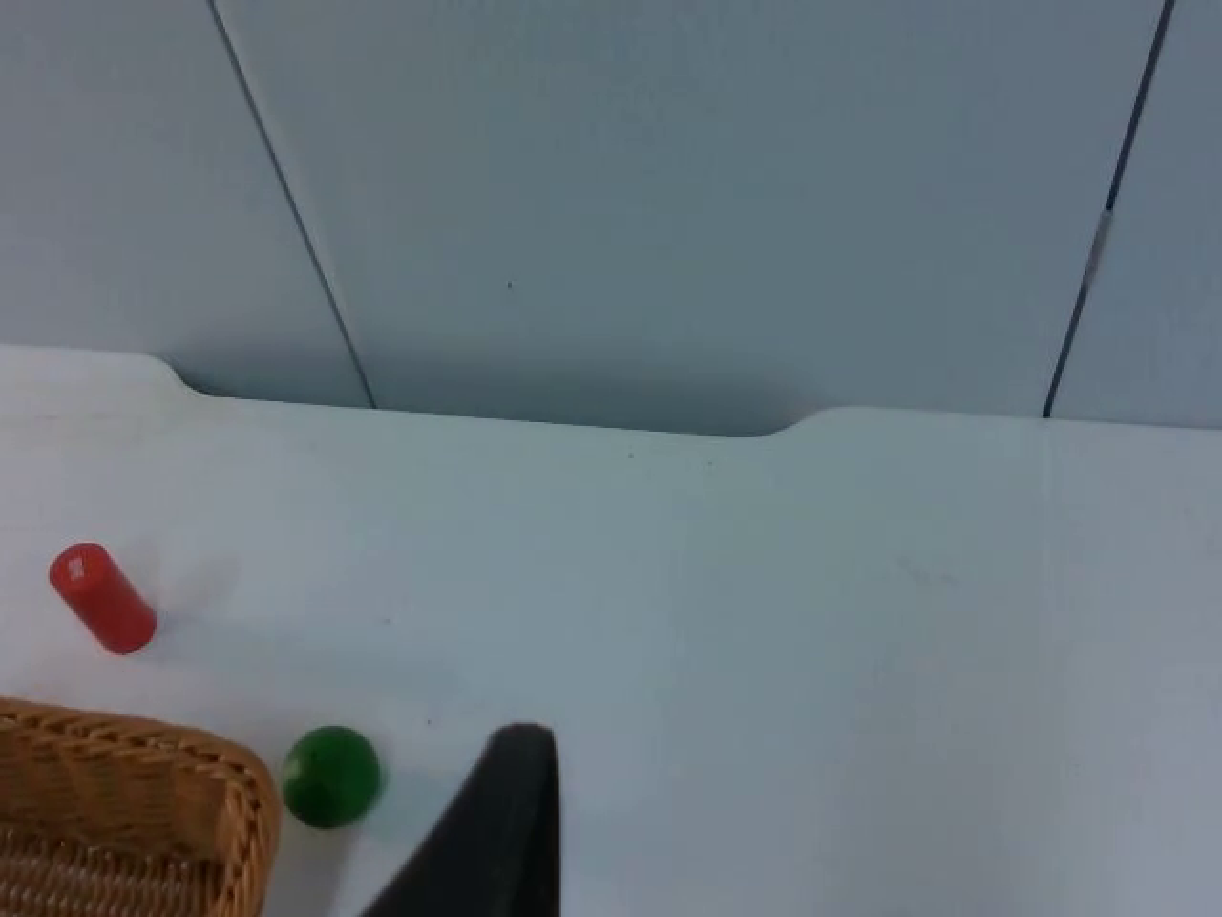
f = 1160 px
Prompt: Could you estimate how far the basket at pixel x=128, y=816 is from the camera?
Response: 50.4 cm

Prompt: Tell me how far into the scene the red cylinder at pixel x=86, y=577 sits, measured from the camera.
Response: 56.6 cm

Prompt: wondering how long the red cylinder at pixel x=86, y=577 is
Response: 6.6 cm

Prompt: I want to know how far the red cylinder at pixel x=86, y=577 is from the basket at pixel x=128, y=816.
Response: 12.4 cm

